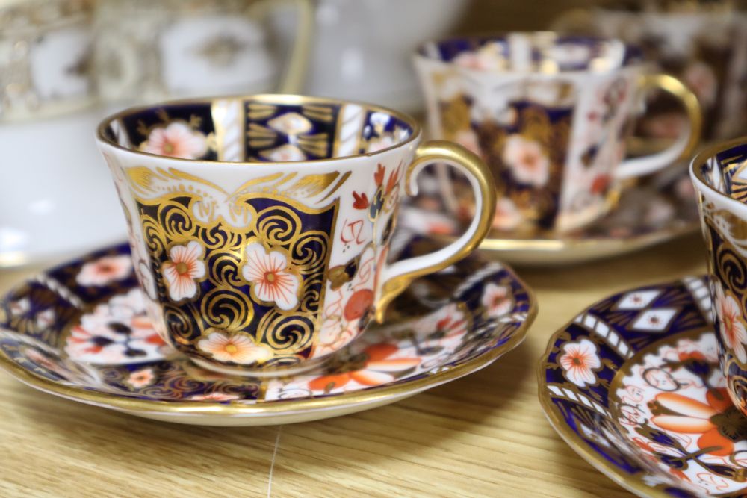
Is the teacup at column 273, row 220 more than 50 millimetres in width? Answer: Yes.
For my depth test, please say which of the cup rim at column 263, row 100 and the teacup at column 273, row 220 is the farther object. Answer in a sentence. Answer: Depth comparison of the cup rim at column 263, row 100 and the teacup at column 273, row 220: the farther is the cup rim.
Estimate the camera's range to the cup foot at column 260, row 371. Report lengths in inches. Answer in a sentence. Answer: Looking through the camera, the cup foot at column 260, row 371 is about 12.4 inches away.
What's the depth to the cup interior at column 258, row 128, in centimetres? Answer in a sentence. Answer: Measured from the camera, the cup interior at column 258, row 128 is 35.4 centimetres away.
